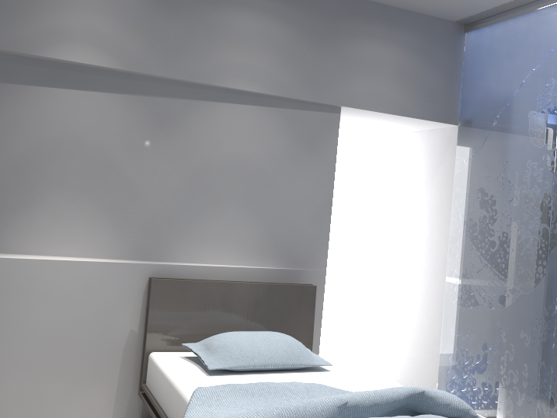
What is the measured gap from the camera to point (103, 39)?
395 centimetres

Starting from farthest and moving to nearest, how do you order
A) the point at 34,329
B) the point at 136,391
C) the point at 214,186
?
the point at 214,186 → the point at 136,391 → the point at 34,329

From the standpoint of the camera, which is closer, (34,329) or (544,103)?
(34,329)

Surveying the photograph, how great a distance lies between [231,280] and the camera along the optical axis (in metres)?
4.28

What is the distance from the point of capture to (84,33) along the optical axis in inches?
154

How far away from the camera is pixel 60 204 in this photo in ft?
13.1

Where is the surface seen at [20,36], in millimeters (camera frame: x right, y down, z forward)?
(-1400, -937, 3787)

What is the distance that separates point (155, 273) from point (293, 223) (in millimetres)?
961

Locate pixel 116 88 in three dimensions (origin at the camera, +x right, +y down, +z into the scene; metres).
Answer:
(-0.95, -0.71, 4.07)

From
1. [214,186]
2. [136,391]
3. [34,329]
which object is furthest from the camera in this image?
[214,186]

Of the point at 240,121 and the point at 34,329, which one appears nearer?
the point at 34,329

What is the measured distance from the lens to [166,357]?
3.83 m

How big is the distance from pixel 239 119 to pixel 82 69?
0.98m

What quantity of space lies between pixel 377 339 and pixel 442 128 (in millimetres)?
1870

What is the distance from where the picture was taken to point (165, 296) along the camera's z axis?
400 cm

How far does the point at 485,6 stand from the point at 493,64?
393 mm

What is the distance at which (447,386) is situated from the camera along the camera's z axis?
4.80 metres

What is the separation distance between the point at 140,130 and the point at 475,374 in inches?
104

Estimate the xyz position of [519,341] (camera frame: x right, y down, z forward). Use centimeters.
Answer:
(146, 81, 416)

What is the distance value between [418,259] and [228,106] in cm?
200

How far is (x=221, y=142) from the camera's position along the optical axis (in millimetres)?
4310

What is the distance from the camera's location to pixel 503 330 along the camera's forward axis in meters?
4.30

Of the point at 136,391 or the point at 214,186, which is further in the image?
the point at 214,186
